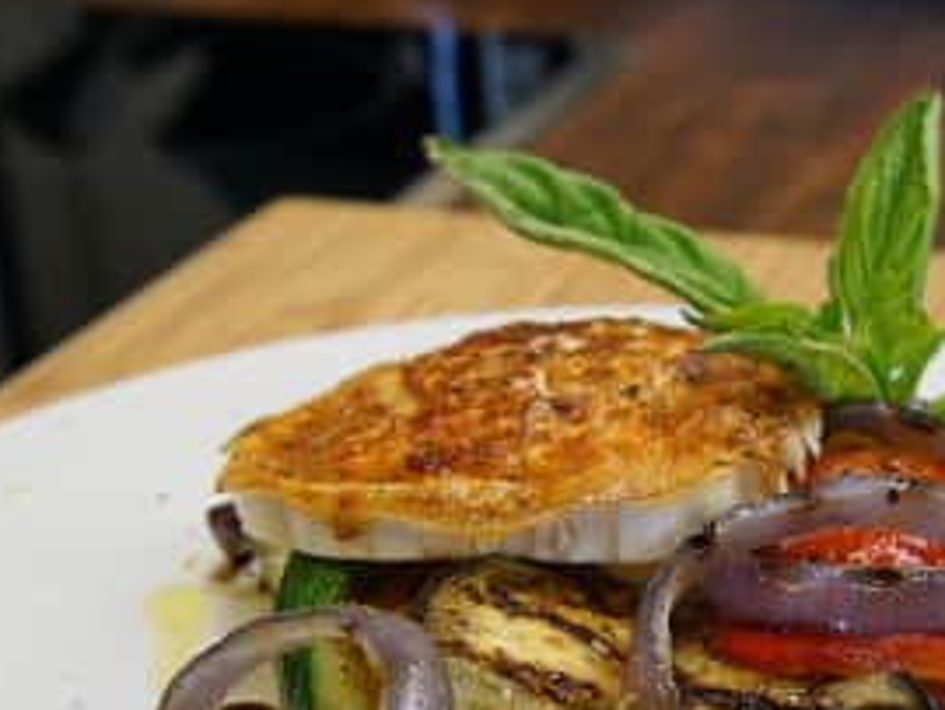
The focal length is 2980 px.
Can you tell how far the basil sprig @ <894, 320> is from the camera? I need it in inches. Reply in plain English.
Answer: The depth is 16.5 in.
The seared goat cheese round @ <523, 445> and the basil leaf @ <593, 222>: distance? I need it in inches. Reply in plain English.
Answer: It comes to 2.0 in.
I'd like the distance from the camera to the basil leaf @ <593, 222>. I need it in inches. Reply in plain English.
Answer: The camera is 17.0 in from the basil leaf @ <593, 222>.
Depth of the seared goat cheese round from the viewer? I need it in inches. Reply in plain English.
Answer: About 15.5 in.
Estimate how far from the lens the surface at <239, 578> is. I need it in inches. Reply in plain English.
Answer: Depth: 17.1 in.
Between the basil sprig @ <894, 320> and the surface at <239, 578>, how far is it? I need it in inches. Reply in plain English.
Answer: Around 4.0 in.
